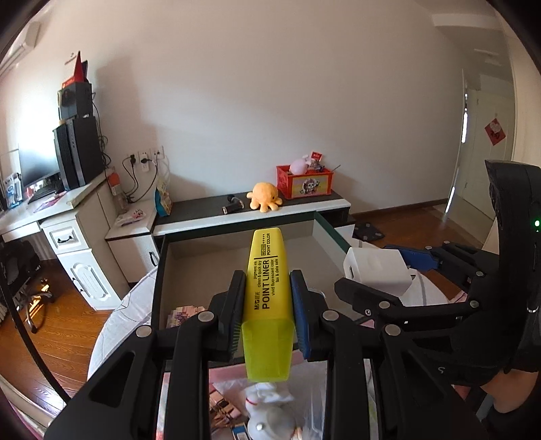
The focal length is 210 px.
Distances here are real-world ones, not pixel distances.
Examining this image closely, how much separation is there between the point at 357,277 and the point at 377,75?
1836 mm

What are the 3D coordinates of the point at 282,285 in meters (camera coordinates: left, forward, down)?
(-0.008, 0.100, 0.031)

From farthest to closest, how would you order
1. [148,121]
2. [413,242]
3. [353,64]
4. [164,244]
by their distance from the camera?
1. [413,242]
2. [353,64]
3. [148,121]
4. [164,244]

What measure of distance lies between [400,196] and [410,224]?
0.33 metres

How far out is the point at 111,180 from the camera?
975 mm

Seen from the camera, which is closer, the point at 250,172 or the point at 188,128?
the point at 188,128

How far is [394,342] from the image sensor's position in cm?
5.3

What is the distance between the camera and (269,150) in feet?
4.27

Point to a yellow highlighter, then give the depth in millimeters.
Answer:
(267, 271), 109 millimeters

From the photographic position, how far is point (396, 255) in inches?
5.44

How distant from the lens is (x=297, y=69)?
1075 millimetres

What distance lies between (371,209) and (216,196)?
1426mm

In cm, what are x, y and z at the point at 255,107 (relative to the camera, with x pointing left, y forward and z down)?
(6.4, 114.2, -70.9)

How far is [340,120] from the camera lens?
131.8 centimetres

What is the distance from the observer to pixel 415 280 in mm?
282

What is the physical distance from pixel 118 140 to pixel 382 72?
2.03 m

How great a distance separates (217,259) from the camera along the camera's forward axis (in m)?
0.35

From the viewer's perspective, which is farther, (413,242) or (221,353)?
(413,242)
